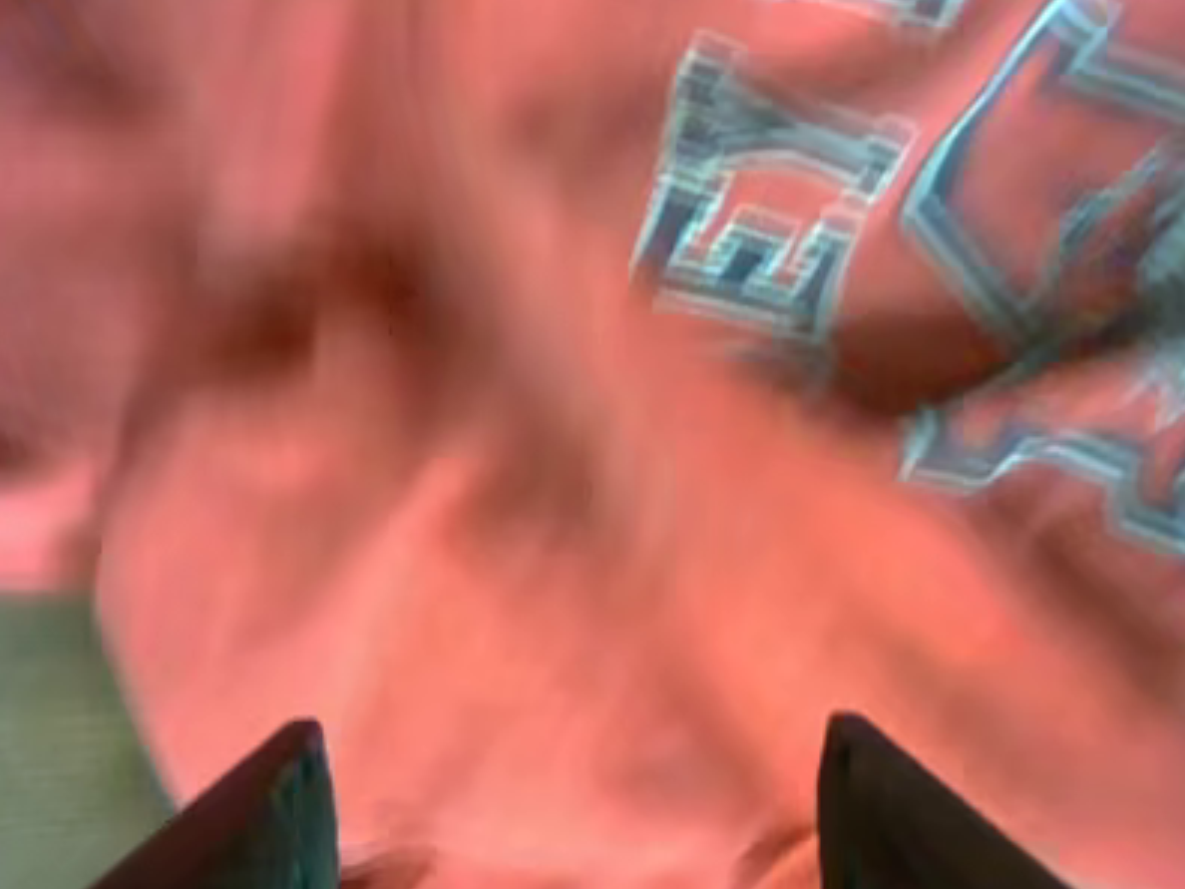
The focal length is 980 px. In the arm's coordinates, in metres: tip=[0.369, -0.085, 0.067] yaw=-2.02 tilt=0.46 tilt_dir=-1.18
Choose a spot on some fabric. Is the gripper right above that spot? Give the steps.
Fabric: at (139, 306)
Spot straight below the gripper: (438, 566)
Error right in the image ~ -0.046 m
Error up in the image ~ 0.044 m
Image right, in the arm's axes = (cos(yaw), sin(yaw)) = (cos(-2.02), sin(-2.02)) = (-0.434, -0.901)
Image up, in the arm's axes = (-sin(yaw), cos(yaw)) = (0.901, -0.434)
Move = error right * image right + error up * image up = -0.046 * (-0.434, -0.901) + 0.044 * (0.901, -0.434) = (0.060, 0.022) m
Goal = tip + move = (0.369, -0.085) + (0.060, 0.022) = (0.429, -0.063) m
Distance to move = sqrt(0.060**2 + 0.022**2) = 0.064 m
Lined up (within 0.02 m)? 0.064 >= 0.02, so no
